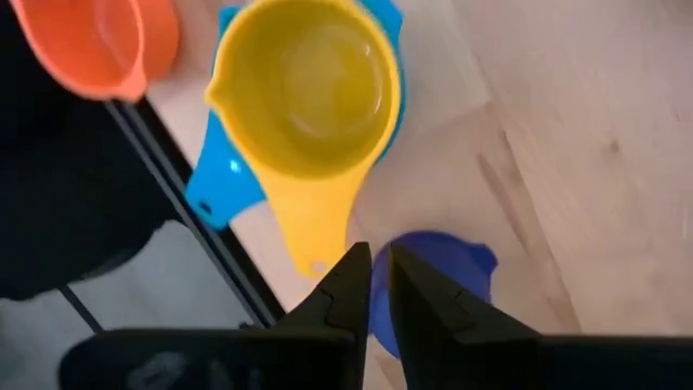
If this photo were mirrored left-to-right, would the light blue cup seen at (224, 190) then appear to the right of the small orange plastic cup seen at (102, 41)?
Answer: No.
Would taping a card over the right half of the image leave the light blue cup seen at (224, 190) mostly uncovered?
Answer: Yes.
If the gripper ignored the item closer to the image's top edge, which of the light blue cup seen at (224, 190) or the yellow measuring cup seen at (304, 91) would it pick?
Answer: The light blue cup.
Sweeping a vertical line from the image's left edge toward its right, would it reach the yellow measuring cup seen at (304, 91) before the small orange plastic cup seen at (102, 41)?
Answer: No.
